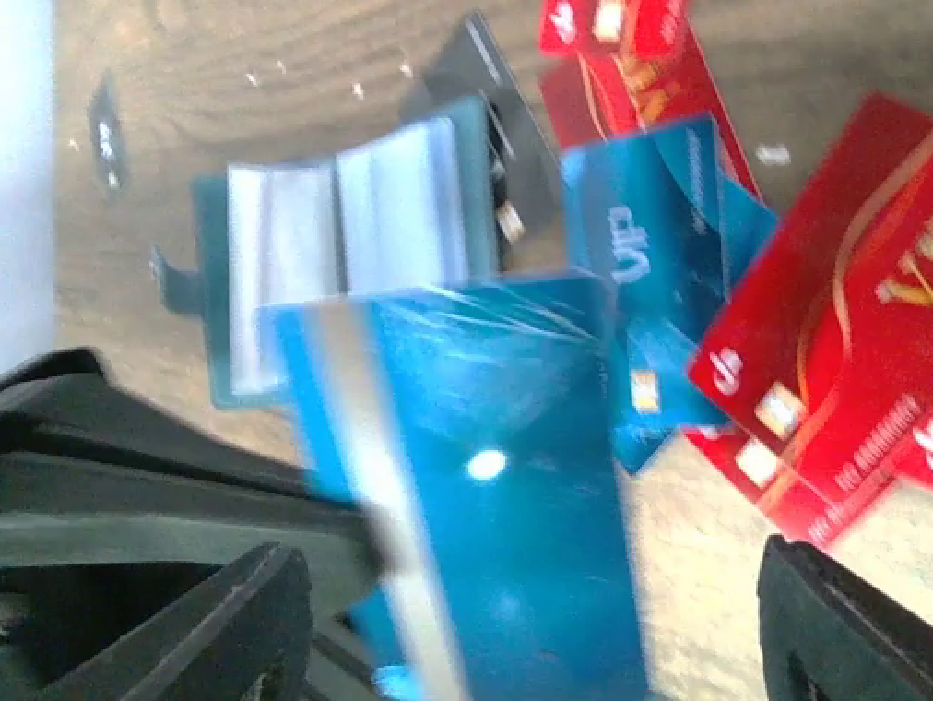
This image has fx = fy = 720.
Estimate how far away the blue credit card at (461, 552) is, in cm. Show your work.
Physical span ≈ 7.7 cm
Edge pixels: (433, 289), (477, 700)
Span in the image = √((477 − 433)² + (700 − 289)²) = 413 px
Distance = focal length × physical span / span in the image = 720 × 7.7 / 413 = 13.4 cm
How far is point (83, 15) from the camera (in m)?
0.544
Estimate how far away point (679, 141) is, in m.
0.200
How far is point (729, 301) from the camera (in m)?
0.192
